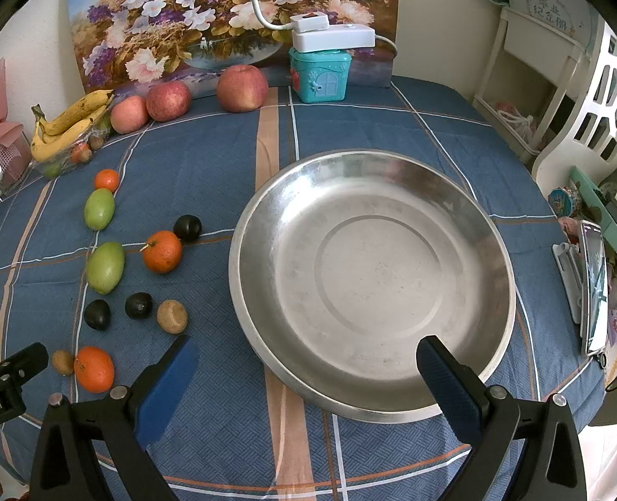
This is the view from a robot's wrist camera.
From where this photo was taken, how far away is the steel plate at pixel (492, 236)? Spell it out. twenty centimetres
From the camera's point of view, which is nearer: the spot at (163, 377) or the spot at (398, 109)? the spot at (163, 377)
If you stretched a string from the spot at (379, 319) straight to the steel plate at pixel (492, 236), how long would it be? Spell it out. fourteen centimetres
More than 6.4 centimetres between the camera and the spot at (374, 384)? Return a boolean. true
